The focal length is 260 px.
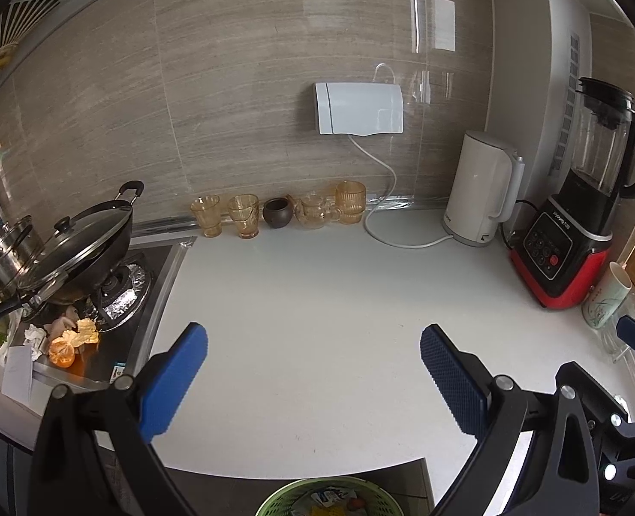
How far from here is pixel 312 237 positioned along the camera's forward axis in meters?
0.605

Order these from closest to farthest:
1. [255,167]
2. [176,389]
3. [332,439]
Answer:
[176,389], [332,439], [255,167]

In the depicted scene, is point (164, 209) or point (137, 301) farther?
point (164, 209)

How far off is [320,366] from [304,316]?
97mm

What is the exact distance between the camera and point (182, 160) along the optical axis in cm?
55.1

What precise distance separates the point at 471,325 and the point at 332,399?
274mm

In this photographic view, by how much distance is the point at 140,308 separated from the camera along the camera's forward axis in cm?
44.7

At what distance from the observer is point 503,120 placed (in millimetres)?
474

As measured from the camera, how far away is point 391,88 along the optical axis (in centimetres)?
46.5

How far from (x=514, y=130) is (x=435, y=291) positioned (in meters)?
0.447

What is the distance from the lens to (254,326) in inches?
16.79

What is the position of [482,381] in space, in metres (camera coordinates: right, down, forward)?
(0.054, 0.040, 0.066)

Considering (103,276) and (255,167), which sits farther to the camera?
(255,167)

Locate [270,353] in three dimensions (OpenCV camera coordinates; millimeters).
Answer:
(-73, 148, 386)

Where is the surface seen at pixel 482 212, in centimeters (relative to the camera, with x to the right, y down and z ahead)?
(37.0, -10.1, 50.2)

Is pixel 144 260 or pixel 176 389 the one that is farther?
pixel 144 260

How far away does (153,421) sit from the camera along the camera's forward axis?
58 millimetres

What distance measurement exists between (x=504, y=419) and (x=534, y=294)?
22.65 inches

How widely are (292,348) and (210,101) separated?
0.528 metres

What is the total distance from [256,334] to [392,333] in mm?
222

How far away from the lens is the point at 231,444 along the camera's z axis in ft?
0.901

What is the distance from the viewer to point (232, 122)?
0.511 meters

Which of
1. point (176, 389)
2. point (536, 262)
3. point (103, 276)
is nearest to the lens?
point (176, 389)
